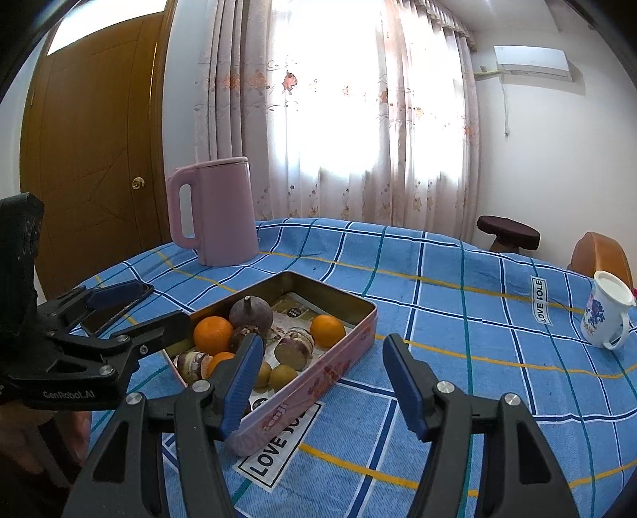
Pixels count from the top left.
Measured from the camera, the point at <167, 241> is 101cm away.
The point at <298, 346> sits 22cm from the camera.
Between the point at <387, 252> and the point at <441, 193>, the one closer to the camera is the point at <387, 252>.
The distance from the camera to the point at <481, 130> is 176cm.
The vector from the point at <441, 193> to the point at <481, 130> has a length of 99cm.
Measured in 3D, the distance from the point at <167, 241> to the point at <351, 426> is 117cm.
The scene depth at the point at <128, 374> is 8cm.
